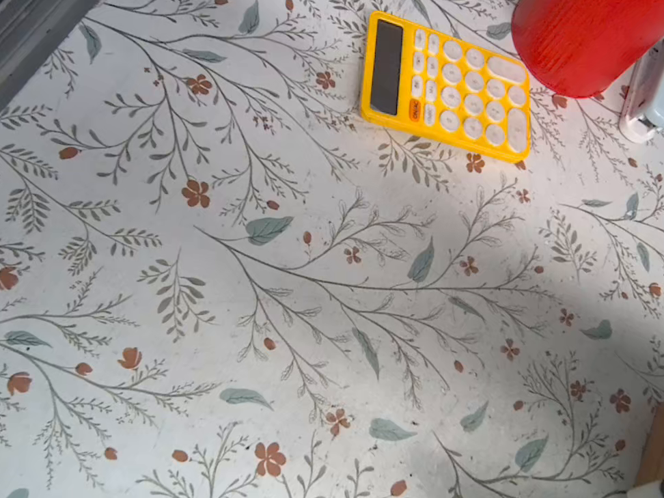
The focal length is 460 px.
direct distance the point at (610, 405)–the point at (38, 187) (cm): 41
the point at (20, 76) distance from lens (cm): 31
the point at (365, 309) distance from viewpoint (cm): 31
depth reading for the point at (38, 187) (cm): 29
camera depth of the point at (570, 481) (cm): 30
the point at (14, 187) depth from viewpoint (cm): 29
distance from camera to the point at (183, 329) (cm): 28
